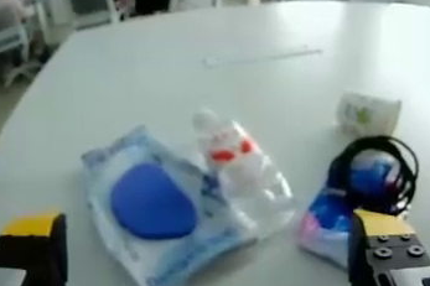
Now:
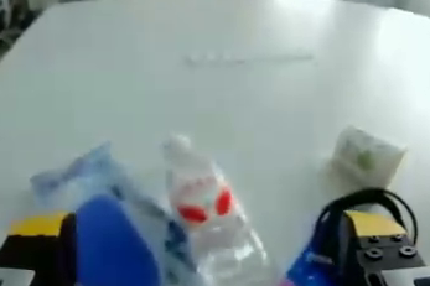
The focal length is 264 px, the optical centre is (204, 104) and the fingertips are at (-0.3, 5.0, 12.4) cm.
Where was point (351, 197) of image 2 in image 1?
[358, 144]
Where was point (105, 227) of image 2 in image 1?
[148, 184]
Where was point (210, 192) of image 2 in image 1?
[235, 140]
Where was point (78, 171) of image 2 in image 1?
[122, 145]
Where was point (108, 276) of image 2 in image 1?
[153, 220]
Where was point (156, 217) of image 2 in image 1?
[192, 173]
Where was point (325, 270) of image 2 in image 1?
[340, 201]
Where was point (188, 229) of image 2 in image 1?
[220, 168]
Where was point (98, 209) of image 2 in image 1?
[142, 172]
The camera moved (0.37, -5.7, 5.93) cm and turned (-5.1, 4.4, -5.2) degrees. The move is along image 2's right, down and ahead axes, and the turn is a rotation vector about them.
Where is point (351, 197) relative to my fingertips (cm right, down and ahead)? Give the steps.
In image 1: (358, 144)
Lens distortion: too large to triangulate
Estimated depth: about 22.6 cm
Right of the camera: about 14.9 cm
Down from the camera: about 9.4 cm
From the fingertips = (right, down, depth) - fingertips = (14.9, 9.4, 22.6) - (-0.3, 5.0, 12.4) = (15.2, 4.4, 10.2) cm
Between the fingers? no
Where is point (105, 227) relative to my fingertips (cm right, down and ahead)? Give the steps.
In image 1: (148, 184)
Lens distortion: too large to triangulate
Estimated depth: about 20.5 cm
Right of the camera: about -8.8 cm
Down from the camera: about 10.9 cm
From the fingertips = (right, down, depth) - fingertips = (-8.8, 10.9, 20.5) - (-0.3, 5.0, 12.4) = (-8.5, 5.9, 8.1) cm
Between the fingers? no
